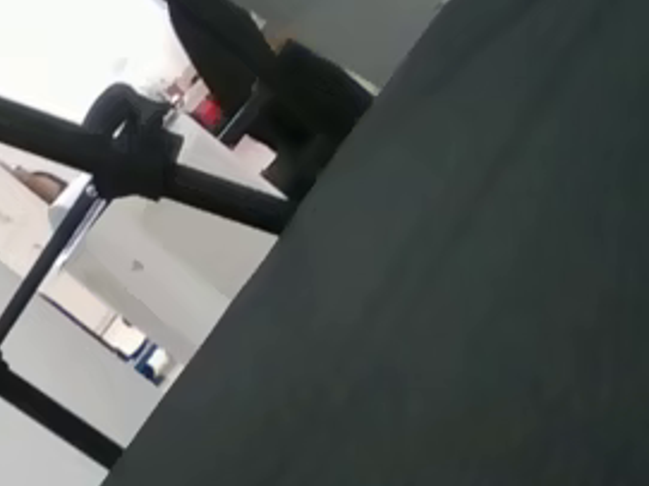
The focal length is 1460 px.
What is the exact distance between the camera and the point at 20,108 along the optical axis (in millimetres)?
708

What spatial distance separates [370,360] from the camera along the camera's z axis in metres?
0.360

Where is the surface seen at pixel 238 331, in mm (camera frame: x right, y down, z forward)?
(-33, 34, 561)

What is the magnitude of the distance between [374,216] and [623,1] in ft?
0.394

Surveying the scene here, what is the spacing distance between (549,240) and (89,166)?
431mm

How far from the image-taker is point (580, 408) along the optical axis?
0.228 metres

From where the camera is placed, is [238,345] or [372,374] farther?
[238,345]

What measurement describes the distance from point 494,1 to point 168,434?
0.743 ft

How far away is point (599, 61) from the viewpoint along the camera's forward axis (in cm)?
38.1

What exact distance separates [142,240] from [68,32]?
14.677 ft

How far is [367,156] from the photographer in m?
0.607

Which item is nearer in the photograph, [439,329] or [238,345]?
[439,329]

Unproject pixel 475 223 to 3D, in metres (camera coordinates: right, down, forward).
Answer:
(0.037, -0.005, 0.369)

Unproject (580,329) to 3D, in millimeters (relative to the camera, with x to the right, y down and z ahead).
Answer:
(43, 15, 253)

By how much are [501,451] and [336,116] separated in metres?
3.263

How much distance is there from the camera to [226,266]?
2.585 metres

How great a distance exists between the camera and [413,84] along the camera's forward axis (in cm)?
64.0

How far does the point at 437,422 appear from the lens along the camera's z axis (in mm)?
281

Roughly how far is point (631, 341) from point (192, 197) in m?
0.495

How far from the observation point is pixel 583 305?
260 millimetres
